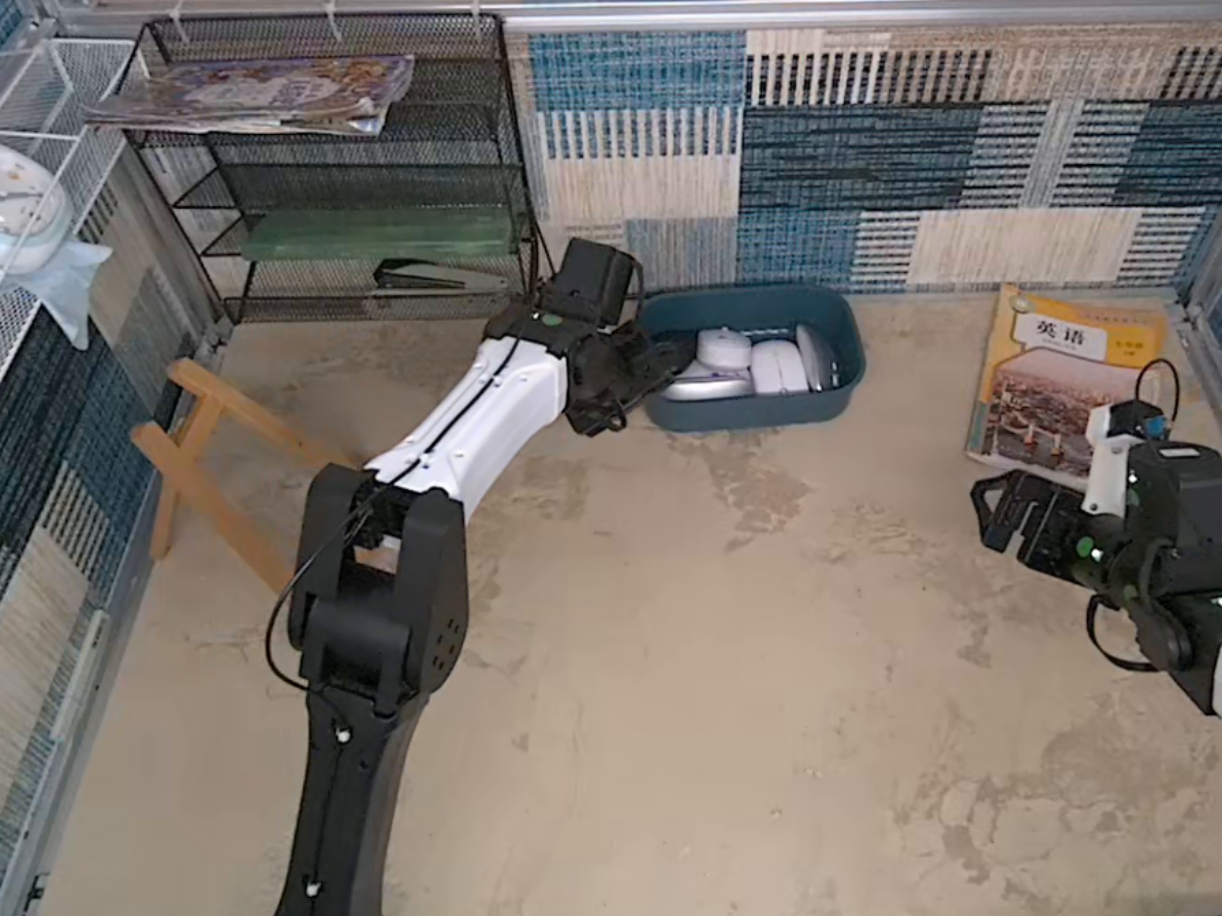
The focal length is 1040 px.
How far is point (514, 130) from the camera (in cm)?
104.1
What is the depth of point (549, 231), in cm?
117.4
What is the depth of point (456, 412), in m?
0.675
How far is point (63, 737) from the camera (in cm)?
95.1
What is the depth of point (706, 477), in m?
1.071
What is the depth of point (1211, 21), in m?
0.998
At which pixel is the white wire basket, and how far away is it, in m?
(4, 198), 0.767 m
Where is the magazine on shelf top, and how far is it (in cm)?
(256, 86), 91.8 cm
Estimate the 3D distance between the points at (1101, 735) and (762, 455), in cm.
41.0
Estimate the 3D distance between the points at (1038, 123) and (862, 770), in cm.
67.9
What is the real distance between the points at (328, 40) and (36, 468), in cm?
46.8
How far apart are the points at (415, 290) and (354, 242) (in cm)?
11.4
